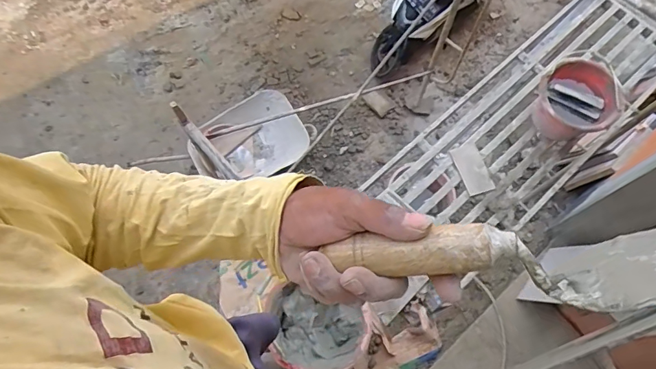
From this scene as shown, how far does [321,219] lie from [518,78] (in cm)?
165.4

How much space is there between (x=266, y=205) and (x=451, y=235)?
0.138 meters

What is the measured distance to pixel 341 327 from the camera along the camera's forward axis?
1.212 m

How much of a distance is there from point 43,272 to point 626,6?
2234 millimetres

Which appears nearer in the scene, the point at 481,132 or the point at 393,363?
the point at 393,363

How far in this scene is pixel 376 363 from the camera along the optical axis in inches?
50.71

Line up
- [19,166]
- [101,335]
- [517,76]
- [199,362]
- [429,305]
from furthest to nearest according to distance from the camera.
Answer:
1. [517,76]
2. [429,305]
3. [199,362]
4. [19,166]
5. [101,335]

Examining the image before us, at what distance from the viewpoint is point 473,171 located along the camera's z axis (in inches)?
61.74

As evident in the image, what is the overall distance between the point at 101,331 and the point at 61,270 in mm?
51

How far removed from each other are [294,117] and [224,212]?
188.2 centimetres

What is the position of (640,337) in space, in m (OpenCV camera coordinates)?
(1.674, 0.820, 2.343)

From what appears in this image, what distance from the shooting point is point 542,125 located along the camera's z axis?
1.606 m

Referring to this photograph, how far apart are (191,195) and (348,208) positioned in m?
0.145

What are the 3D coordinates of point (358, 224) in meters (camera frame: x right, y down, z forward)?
(0.021, 0.028, 0.303)

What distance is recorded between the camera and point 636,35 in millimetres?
1775

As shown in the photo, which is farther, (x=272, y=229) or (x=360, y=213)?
(x=272, y=229)

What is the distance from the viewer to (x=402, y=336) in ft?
4.302

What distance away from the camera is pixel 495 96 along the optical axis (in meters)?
1.704

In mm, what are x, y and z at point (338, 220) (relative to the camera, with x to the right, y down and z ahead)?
(7, 25, 301)

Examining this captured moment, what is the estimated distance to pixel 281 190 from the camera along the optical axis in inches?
13.16

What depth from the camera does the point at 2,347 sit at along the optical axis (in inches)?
7.70

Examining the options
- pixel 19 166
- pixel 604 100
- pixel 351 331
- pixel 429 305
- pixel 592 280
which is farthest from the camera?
pixel 604 100

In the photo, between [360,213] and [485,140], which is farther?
[485,140]
